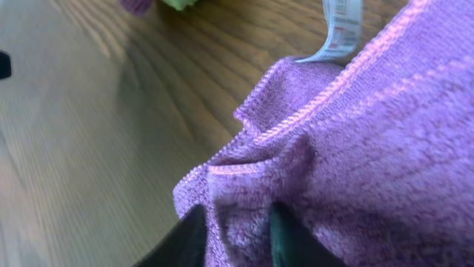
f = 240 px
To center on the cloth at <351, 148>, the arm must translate right.
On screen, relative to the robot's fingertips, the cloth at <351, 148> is higher.
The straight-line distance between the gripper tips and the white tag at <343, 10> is 11 centimetres.
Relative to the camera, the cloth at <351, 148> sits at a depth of 10 centimetres.
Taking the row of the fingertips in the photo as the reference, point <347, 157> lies above it.
